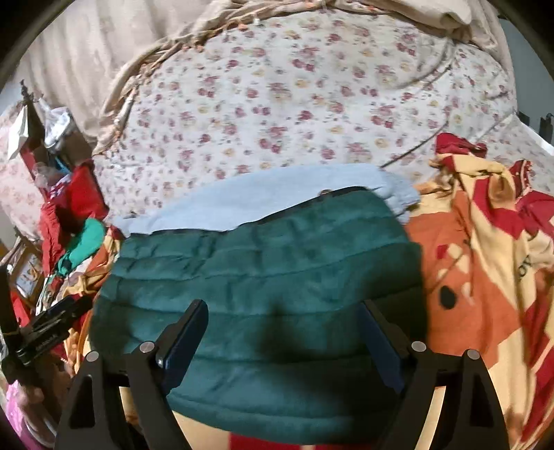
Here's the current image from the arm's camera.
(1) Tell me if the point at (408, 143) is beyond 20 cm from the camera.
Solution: Yes.
